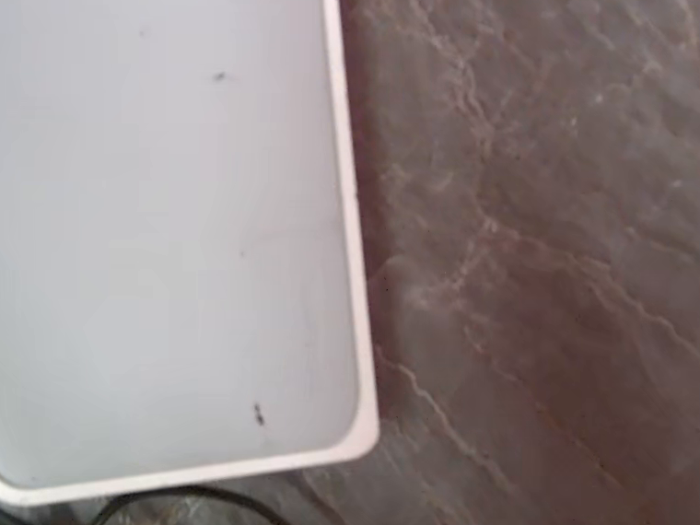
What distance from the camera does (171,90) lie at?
104 millimetres

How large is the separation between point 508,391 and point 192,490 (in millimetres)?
74

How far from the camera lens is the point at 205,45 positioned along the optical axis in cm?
10.7

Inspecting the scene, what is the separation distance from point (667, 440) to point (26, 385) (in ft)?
0.48

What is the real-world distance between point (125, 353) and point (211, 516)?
4.2 cm

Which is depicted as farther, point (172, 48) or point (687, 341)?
point (687, 341)

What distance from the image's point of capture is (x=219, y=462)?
0.10 m

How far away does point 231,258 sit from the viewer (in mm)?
105

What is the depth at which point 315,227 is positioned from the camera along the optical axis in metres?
0.11

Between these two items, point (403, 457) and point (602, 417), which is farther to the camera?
point (602, 417)

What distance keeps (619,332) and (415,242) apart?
0.179 feet

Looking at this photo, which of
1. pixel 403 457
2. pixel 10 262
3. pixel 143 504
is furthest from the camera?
pixel 403 457

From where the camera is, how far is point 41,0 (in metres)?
0.10

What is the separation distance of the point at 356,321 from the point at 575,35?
0.314 ft

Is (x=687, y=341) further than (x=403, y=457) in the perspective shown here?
Yes

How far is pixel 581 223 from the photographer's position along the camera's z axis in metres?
0.16

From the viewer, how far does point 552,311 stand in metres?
0.16

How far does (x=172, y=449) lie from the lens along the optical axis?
9.7 cm

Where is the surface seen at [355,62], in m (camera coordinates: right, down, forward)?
(0.000, -0.041, 0.144)

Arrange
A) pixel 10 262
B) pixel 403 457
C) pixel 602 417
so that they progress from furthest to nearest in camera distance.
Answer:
pixel 602 417, pixel 403 457, pixel 10 262

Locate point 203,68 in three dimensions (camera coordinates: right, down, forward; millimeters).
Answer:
(-26, -31, 107)

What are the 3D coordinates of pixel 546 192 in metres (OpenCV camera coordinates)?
(0.043, -0.015, 0.159)
